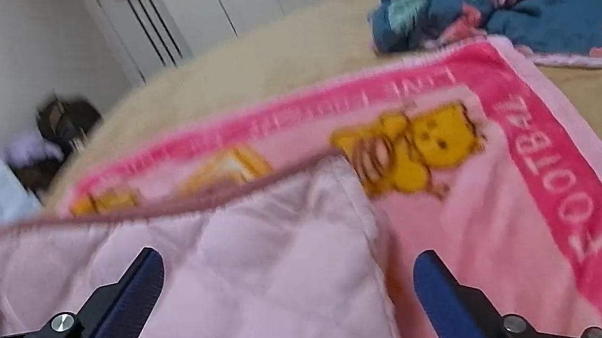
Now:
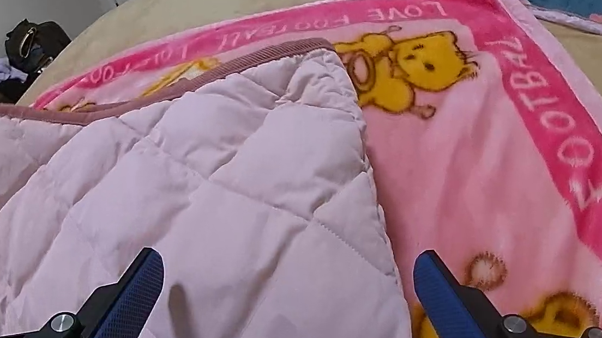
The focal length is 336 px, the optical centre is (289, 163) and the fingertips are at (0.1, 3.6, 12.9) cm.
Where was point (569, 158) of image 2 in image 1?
[569, 216]
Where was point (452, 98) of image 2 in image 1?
[464, 175]
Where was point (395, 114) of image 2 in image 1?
[414, 195]
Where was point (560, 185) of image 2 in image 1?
[561, 243]
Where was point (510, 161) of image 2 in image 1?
[515, 228]
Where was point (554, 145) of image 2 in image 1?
[555, 206]
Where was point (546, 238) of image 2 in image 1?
[547, 296]
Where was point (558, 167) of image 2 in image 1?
[559, 226]
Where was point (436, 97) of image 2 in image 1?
[450, 175]
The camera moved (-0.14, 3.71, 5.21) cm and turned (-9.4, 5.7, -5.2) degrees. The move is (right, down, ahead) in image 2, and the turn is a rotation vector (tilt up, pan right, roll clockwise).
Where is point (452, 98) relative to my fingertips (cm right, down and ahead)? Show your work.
In image 1: (464, 175)
Lens distortion: too large to triangulate
Depth by eye ≈ 29.4 cm
Right of the camera ≈ 15.9 cm
Down from the camera ≈ -6.3 cm
Offset = (right, down, depth) - fingertips = (15.9, -6.3, 29.4) - (0.1, 3.6, 12.9) = (15.8, -9.9, 16.5) cm
If I closed now, would that point be between the fingertips? no
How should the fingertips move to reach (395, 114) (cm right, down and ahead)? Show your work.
In image 1: (414, 195)
Lens distortion: too large to triangulate
Depth by eye ≈ 31.3 cm
Right of the camera ≈ 10.3 cm
Down from the camera ≈ -4.7 cm
Offset = (right, down, depth) - fingertips = (10.3, -4.7, 31.3) - (0.1, 3.6, 12.9) = (10.2, -8.3, 18.4) cm
If I closed now, would that point be between the fingertips? no
